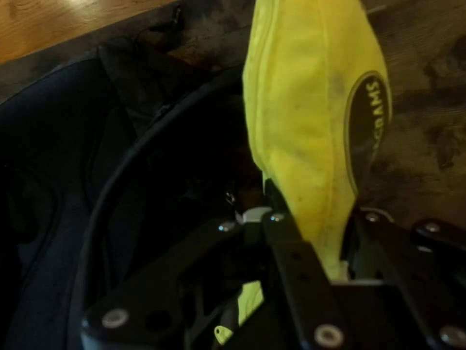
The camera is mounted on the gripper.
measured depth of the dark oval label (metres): 0.128
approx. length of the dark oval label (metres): 0.044
